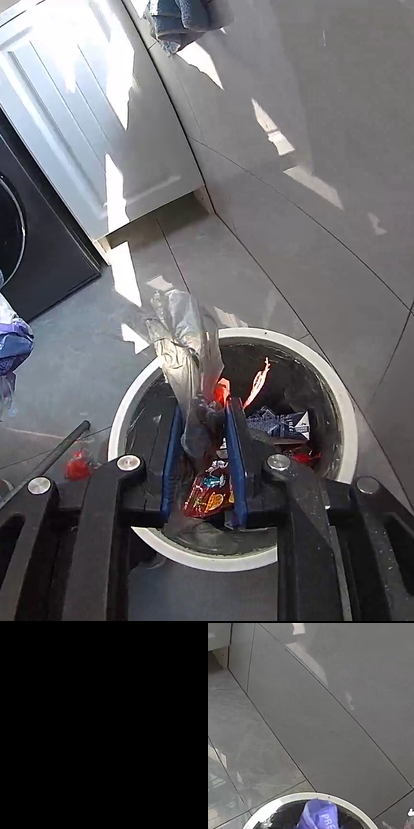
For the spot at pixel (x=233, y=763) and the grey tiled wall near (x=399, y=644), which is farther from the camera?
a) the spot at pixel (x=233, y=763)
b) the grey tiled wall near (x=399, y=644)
a
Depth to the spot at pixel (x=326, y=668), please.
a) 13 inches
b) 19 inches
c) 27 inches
b
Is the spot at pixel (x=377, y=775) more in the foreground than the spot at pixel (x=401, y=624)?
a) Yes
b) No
b
